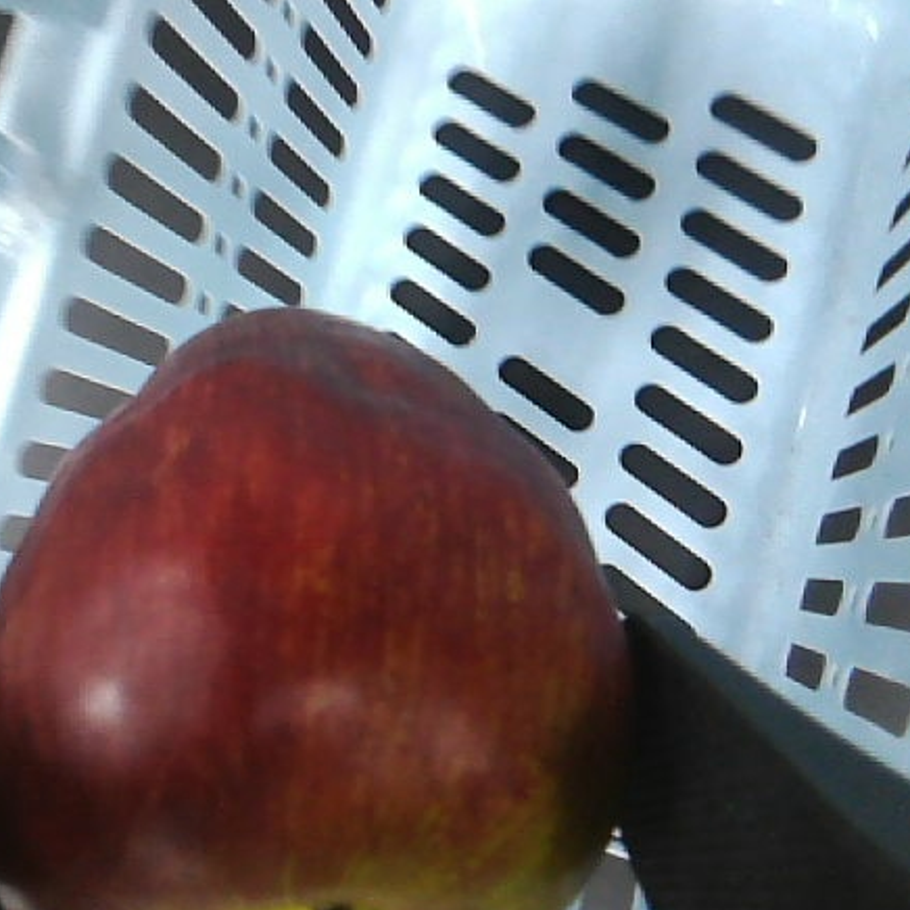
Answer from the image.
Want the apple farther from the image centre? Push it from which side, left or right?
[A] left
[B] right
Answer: B
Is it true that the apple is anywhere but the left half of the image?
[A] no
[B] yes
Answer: A
